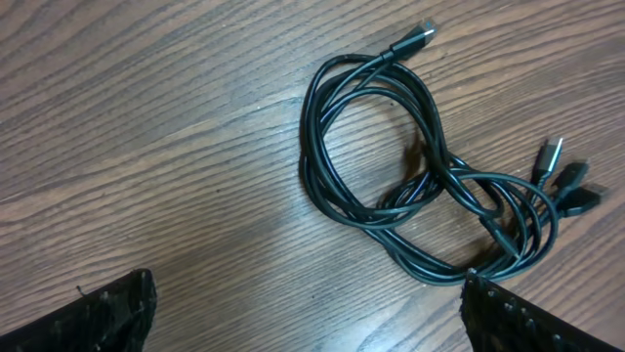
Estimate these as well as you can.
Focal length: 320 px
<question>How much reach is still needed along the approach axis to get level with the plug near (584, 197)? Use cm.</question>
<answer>~13.0 centimetres</answer>
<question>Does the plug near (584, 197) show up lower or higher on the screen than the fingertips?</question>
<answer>Higher</answer>
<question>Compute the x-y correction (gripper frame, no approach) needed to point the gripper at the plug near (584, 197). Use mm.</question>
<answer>Right by 199 millimetres, down by 43 millimetres</answer>
